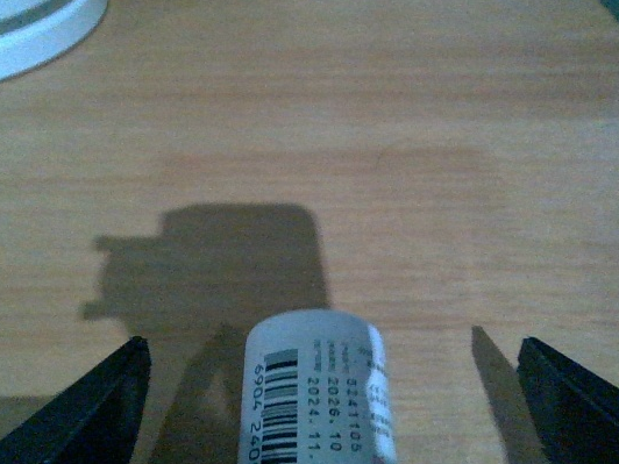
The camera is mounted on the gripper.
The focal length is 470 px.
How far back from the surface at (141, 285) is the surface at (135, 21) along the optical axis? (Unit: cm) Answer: About 9.0 cm further away.
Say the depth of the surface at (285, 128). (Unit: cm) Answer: That's 16.9 cm.
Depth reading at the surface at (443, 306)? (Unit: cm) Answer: Its depth is about 12.4 cm.
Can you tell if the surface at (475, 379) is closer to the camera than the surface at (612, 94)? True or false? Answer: true
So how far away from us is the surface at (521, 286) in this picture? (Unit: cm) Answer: The camera is 12.9 cm from the surface at (521, 286).
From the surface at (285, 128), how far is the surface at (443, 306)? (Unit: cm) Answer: The distance is about 8.5 cm.
